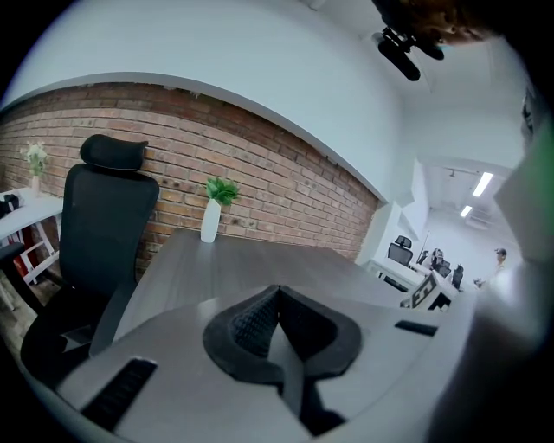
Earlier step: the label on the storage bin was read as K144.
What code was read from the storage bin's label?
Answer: The storage bin's label was read as K144.
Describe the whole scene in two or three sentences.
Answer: This is an office-like room with a brick wall below a plain white upper wall. A black chair with a headrest sits beside a grey table that holds a vase of greenery, and the dark jaws of a gripper show at the bottom. More chairs and bright ceiling lights can be seen in the area on the right.
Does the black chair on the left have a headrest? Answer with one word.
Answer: Yes
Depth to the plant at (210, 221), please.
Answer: 0.546 metres.
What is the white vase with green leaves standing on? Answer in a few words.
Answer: On the grey table.
